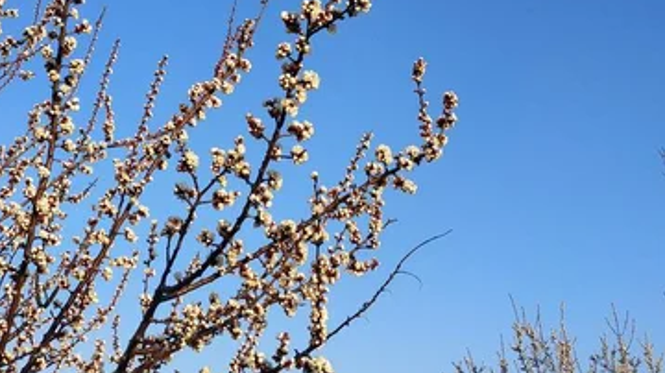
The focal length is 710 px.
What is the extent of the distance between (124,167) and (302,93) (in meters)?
1.37

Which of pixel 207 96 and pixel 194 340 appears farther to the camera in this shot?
pixel 207 96

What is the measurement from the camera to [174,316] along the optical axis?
3.47 m

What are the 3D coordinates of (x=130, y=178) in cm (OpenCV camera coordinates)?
(-126, -5, 433)

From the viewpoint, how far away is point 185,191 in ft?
11.8

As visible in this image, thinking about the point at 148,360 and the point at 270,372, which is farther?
the point at 270,372

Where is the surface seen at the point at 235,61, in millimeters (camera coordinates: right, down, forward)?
(-606, -776, 4360)

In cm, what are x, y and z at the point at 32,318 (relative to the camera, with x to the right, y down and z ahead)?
(-201, 88, 467)

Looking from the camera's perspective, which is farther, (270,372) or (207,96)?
(207,96)

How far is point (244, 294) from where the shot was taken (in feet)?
12.2

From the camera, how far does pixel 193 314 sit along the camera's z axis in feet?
11.7

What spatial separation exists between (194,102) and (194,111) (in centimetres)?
7

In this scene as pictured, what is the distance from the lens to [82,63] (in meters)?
4.14

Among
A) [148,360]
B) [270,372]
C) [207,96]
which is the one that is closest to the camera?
[148,360]

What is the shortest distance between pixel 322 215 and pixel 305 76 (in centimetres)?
75

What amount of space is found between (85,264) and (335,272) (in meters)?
1.61

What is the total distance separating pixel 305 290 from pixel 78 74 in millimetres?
1900

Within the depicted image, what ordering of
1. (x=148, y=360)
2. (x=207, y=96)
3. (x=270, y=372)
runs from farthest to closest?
(x=207, y=96)
(x=270, y=372)
(x=148, y=360)

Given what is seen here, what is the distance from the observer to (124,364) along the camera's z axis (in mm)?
2892

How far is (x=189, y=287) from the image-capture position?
10.2 feet

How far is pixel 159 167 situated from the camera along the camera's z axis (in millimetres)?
4124

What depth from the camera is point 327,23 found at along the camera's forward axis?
3.78 m

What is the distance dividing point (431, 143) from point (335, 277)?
942 millimetres
